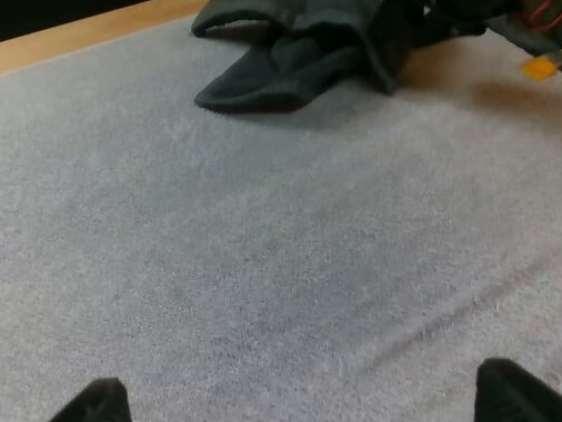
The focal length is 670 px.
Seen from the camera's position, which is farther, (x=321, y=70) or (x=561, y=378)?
(x=321, y=70)

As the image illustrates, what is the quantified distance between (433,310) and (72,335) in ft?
0.88

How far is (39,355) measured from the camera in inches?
18.59

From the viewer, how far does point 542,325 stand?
51.6 centimetres

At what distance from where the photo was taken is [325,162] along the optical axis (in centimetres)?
62.3

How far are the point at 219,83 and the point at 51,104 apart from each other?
163mm

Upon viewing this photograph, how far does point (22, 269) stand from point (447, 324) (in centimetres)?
32.5

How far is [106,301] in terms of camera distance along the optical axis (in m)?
0.51

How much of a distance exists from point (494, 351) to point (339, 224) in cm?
15.8

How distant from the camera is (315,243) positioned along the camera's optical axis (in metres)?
0.56

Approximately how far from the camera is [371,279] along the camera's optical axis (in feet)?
1.75

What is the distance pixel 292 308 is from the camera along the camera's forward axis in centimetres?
51.2

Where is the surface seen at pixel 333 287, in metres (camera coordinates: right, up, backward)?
(0.041, -0.059, -0.526)

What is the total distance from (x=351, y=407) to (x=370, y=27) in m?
0.35

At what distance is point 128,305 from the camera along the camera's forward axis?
0.51 metres

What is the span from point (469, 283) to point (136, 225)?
273 mm

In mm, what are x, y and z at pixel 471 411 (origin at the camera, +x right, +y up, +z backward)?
(130, -137, -465)

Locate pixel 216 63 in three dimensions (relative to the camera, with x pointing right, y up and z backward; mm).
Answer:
(-68, 155, -716)

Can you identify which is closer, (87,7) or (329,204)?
(329,204)

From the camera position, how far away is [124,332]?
0.49 meters

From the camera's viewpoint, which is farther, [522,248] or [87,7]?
[87,7]
